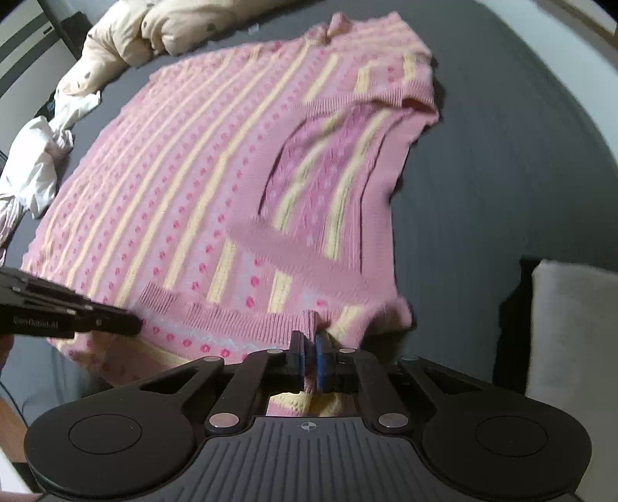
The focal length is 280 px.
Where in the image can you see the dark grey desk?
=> [483, 162]
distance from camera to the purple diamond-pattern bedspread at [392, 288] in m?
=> not in the image
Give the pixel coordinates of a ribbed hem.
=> [232, 321]
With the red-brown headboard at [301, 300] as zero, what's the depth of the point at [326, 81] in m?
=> not in this picture
